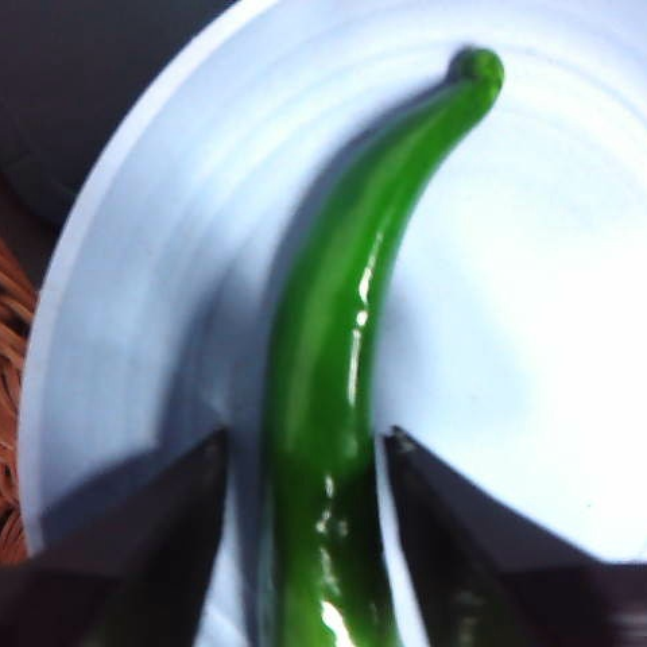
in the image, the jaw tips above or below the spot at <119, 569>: Above.
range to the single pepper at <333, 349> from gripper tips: 0.024 m.
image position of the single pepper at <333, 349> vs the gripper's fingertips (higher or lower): Higher.
